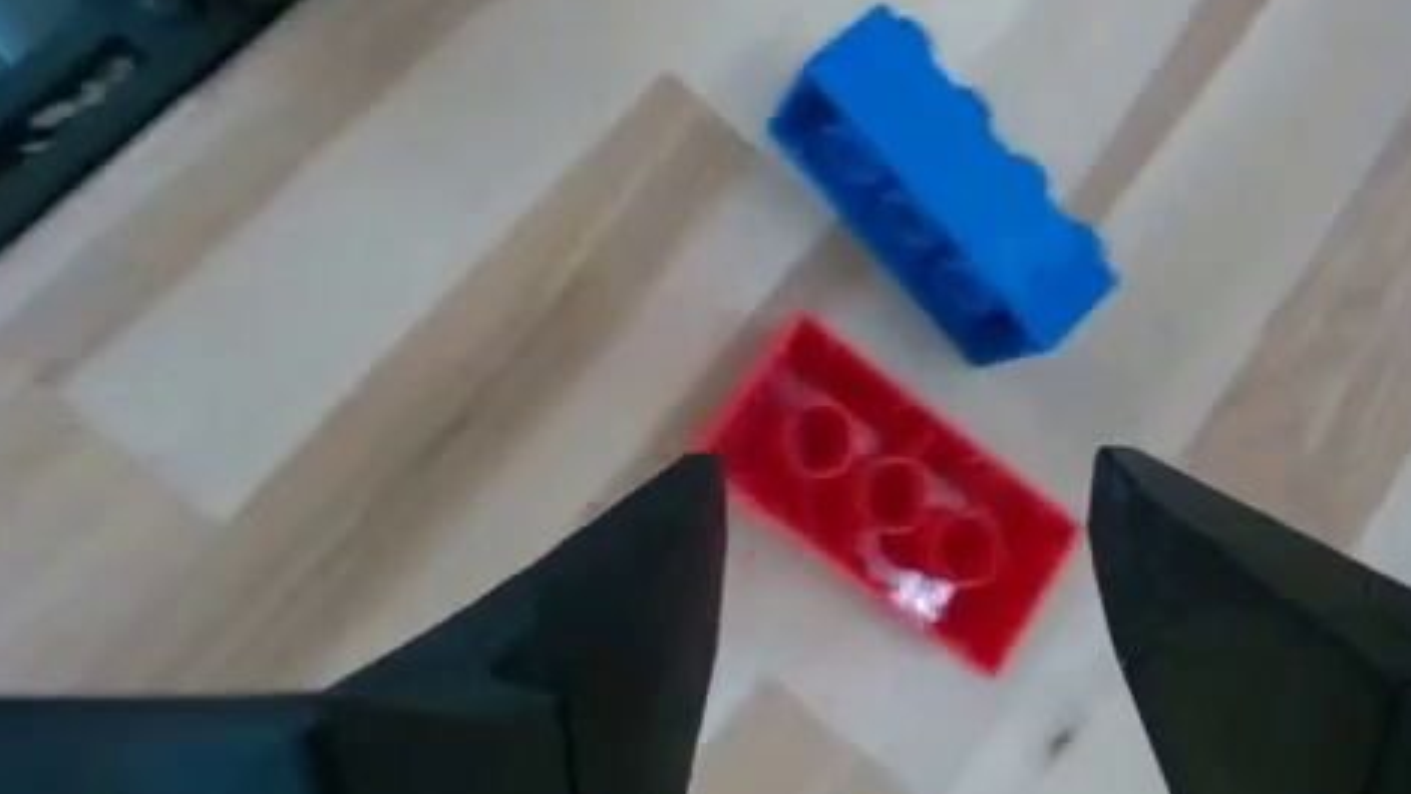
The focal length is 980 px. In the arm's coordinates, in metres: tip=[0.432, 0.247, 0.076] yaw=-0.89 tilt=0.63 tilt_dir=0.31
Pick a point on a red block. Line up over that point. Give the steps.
Red block: pixel (892, 497)
Where the gripper would land: (795, 505)
Offset right in the image ~ 0.017 m
Offset up in the image ~ 0.002 m
Image right, in the arm's axes = (cos(yaw), sin(yaw)) = (cos(-0.89), sin(-0.89)) = (0.629, -0.777)
Image up, in the arm's axes = (-sin(yaw), cos(yaw)) = (0.777, 0.629)
Move = offset right * image right + offset up * image up = 0.017 * (0.629, -0.777) + 0.002 * (0.777, 0.629) = (0.012, -0.012) m
Goal = tip + move = (0.432, 0.247) + (0.012, -0.012) = (0.444, 0.235) m
Distance to move = sqrt(0.012**2 + (-0.012)**2) = 0.017 m
Lined up to begin with (within 0.02 m)? 0.017 < 0.02, so yes
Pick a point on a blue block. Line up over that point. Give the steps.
Blue block: pixel (940, 184)
Where the gripper would land: (795, 505)
Offset right in the image ~ 0.021 m
Offset up in the image ~ 0.053 m
Image right, in the arm's axes = (cos(yaw), sin(yaw)) = (cos(-0.89), sin(-0.89)) = (0.629, -0.777)
Image up, in the arm's axes = (-sin(yaw), cos(yaw)) = (0.777, 0.629)
Move = offset right * image right + offset up * image up = 0.021 * (0.629, -0.777) + 0.053 * (0.777, 0.629) = (0.054, 0.017) m
Goal = tip + move = (0.432, 0.247) + (0.054, 0.017) = (0.486, 0.264) m
Distance to move = sqrt(0.054**2 + 0.017**2) = 0.057 m
Lined up to begin with (within 0.02 m)? 0.057 >= 0.02, so no
